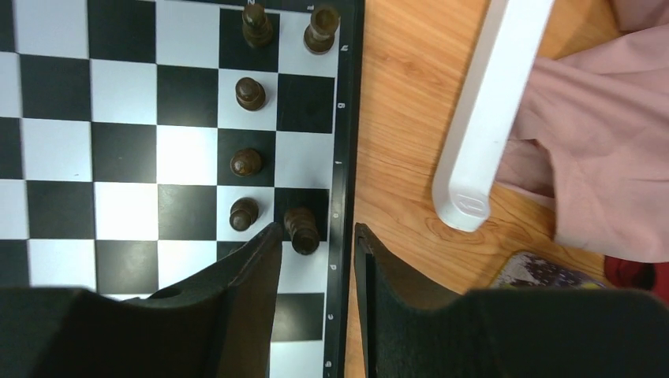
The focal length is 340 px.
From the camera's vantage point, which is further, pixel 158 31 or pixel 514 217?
pixel 514 217

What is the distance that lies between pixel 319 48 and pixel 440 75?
8.4cm

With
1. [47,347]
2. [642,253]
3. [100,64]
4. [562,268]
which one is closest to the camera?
[47,347]

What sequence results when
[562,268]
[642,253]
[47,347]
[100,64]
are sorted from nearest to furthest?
[47,347] → [100,64] → [562,268] → [642,253]

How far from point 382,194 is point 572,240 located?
0.409 ft

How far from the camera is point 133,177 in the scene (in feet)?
0.59

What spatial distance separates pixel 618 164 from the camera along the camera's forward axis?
0.20 meters

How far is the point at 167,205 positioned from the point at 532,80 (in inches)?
9.21

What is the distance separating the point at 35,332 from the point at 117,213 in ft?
0.57

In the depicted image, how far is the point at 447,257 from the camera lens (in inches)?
9.12

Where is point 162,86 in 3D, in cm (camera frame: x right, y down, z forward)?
(-8.9, -5.3, 17.7)

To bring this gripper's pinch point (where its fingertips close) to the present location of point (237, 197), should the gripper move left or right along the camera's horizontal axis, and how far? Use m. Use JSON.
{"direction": "left", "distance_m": 0.046}

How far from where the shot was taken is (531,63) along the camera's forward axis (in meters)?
0.20

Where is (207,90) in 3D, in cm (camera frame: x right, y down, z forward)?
(-6.6, -5.1, 18.1)

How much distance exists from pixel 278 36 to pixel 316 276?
138 mm

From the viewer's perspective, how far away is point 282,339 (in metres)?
0.20

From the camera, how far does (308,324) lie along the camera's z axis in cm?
20.5

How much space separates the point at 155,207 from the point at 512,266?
22.8 centimetres

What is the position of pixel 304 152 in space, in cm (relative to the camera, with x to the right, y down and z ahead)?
(-1.5, -2.0, 19.2)

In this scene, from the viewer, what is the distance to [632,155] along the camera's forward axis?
7.75 inches

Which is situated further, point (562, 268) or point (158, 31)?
point (562, 268)

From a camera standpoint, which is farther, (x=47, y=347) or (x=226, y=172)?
(x=226, y=172)

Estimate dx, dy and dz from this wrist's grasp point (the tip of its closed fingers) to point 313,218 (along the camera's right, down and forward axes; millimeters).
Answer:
(-4, -2, 44)

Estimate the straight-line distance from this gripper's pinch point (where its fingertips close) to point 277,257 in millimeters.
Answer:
25

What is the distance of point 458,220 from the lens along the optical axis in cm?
19.7

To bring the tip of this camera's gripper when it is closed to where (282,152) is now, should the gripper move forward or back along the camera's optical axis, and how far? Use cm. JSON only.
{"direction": "forward", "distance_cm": 4.1}

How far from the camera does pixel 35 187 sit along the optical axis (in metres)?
0.17
